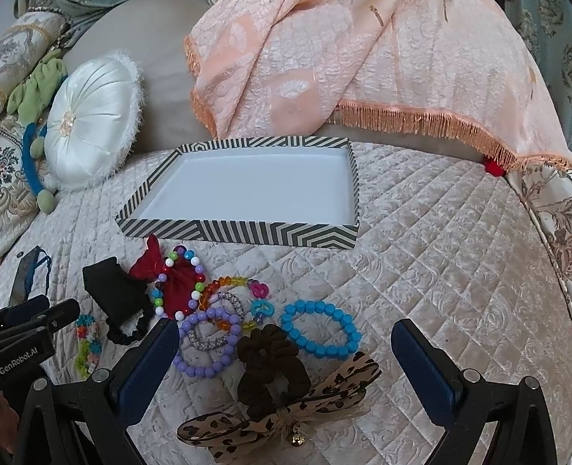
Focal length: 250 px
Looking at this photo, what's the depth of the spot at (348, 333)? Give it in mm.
199
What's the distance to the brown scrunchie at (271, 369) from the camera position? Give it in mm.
166
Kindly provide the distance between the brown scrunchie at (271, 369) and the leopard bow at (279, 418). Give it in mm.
39
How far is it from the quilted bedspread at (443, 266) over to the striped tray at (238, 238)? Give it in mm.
241
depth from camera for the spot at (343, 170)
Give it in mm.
398
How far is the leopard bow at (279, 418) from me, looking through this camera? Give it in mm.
139
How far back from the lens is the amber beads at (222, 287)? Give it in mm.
251
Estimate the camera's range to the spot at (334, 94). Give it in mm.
412
